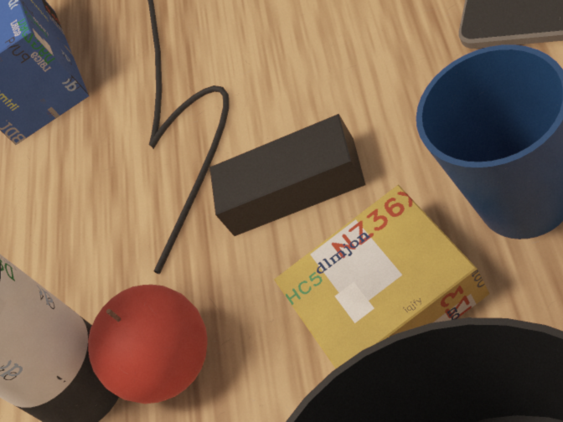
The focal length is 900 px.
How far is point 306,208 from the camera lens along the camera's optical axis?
0.536m

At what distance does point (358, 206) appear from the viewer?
521 millimetres

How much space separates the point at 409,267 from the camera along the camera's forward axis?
0.452 m

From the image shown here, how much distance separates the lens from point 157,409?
503mm

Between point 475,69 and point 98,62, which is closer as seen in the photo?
point 475,69

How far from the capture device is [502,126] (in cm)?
46.9

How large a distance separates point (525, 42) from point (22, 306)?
0.321m

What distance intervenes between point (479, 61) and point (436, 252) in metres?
0.096

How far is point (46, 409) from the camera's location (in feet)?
1.613

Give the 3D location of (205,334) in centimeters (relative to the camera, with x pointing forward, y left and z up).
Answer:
(48.9, 4.1, -6.7)

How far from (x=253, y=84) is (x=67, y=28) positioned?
21.4cm

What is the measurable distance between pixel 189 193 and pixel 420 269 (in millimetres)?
186

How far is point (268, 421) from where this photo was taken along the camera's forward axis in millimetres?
470

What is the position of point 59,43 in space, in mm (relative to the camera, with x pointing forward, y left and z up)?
(696, 171, 129)

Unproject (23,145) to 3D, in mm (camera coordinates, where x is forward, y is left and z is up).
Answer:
(683, 194, 50)

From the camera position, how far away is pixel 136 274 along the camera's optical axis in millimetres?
564

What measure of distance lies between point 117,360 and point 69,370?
0.118 feet

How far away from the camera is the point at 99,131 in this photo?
0.655 metres

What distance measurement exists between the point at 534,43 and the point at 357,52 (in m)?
0.115
